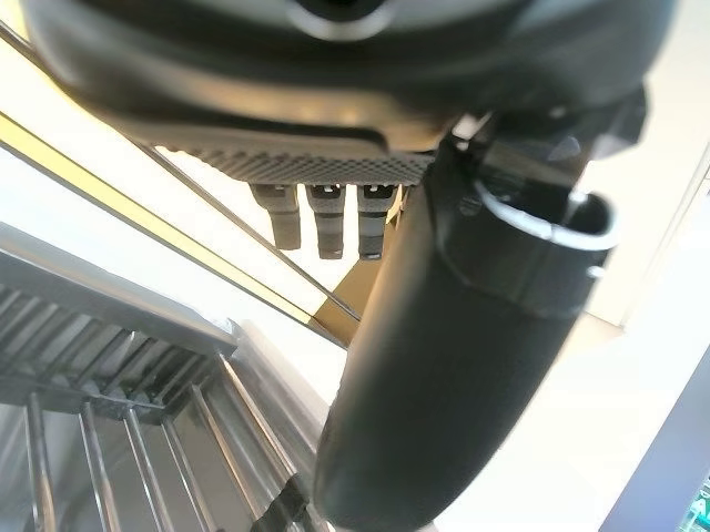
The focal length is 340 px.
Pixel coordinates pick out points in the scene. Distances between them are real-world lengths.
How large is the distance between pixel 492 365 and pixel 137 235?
0.36 meters

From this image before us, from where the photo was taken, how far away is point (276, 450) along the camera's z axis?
0.26 m

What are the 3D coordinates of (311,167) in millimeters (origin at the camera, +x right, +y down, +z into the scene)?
(-12, -23, 68)

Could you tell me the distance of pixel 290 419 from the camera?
27.6 cm

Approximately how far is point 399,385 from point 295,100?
5.4 centimetres

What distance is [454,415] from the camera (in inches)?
2.75

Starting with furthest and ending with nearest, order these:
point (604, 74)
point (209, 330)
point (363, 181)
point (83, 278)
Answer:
1. point (209, 330)
2. point (83, 278)
3. point (363, 181)
4. point (604, 74)

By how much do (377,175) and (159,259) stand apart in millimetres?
333

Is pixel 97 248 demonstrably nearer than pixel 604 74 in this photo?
No

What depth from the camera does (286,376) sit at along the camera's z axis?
301 mm

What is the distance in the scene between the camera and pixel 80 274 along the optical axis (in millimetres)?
216

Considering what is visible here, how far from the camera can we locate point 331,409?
8.9 cm

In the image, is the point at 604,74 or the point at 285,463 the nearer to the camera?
the point at 604,74

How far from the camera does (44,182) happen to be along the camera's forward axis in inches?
9.84

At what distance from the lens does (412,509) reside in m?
0.08

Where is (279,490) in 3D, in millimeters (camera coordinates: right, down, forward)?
(-66, 151, 243)

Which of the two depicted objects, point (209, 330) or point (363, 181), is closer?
point (363, 181)

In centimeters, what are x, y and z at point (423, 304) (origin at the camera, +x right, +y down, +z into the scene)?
(0.9, 0.4, 6.0)

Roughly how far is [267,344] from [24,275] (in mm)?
182

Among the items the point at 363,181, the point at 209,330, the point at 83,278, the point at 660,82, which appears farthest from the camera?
the point at 660,82

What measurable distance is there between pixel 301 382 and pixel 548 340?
26.7 cm

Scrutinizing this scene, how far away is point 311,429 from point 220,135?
25.7 centimetres

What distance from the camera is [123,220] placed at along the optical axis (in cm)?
32.2
